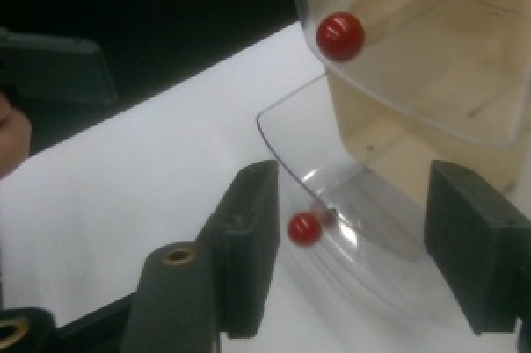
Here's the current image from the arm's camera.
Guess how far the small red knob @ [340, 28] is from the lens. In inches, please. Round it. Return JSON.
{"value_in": 5}

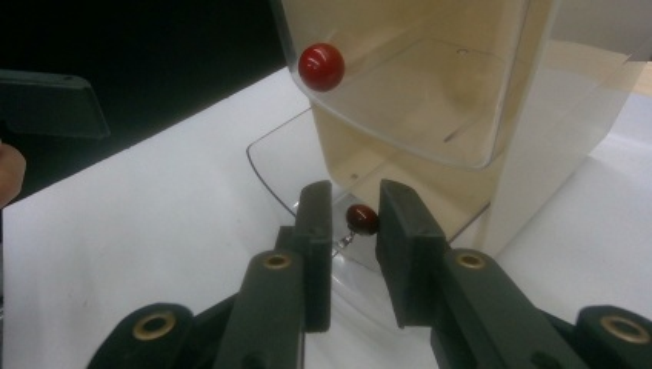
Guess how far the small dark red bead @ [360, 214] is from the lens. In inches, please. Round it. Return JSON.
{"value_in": 3}

